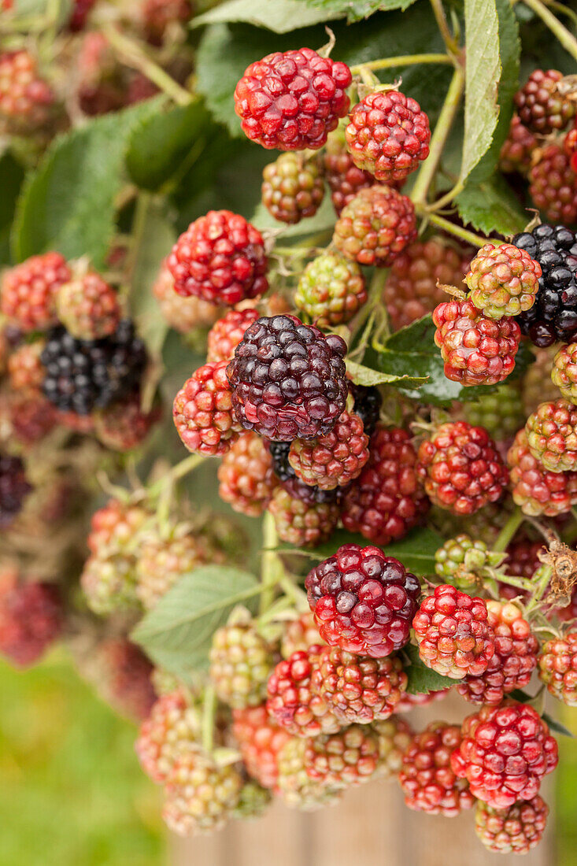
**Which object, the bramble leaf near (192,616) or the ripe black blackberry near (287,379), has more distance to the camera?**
The bramble leaf.

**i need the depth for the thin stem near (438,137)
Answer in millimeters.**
Approximately 233 millimeters.

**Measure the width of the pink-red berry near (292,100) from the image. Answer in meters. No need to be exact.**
Approximately 0.02 meters.

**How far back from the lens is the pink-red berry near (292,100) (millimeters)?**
Approximately 208 millimeters.

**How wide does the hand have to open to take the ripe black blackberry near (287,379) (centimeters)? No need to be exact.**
Approximately 2 centimeters.

